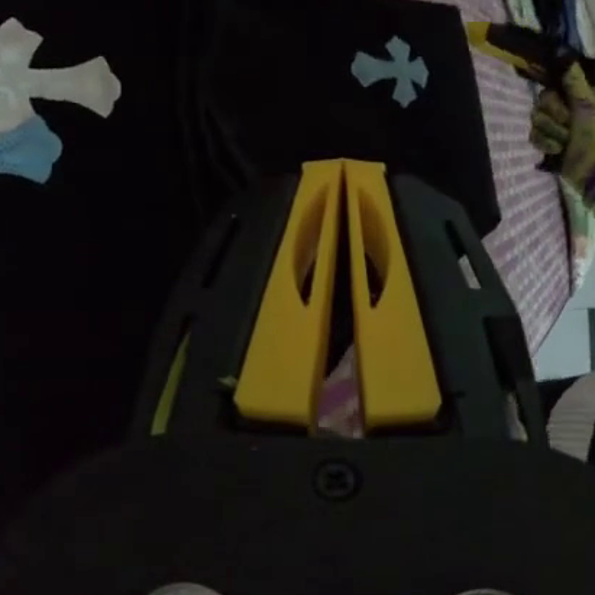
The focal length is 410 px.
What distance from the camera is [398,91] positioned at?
0.286 metres

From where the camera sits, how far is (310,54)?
0.747 feet

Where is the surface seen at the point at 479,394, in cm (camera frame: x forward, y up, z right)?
(6.7, -1.8, 3.0)

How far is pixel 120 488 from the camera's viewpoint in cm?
5.7

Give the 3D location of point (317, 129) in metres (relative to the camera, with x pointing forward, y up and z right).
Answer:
(0.237, 0.103, 0.011)

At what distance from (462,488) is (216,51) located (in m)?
0.214

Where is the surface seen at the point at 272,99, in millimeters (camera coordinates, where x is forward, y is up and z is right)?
(214, 111, -17)

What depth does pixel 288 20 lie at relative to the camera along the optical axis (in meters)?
0.214

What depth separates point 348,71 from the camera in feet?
0.823

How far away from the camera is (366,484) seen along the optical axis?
56 millimetres

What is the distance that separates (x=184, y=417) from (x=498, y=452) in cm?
5.0

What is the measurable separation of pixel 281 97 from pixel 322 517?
0.722ft

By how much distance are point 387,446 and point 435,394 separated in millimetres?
16

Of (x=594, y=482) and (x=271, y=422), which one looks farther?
(x=271, y=422)

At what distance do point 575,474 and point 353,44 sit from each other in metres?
0.290

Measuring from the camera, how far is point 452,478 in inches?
2.14

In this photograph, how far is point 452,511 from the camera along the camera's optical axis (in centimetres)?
5.2

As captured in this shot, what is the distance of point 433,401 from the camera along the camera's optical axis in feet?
0.226
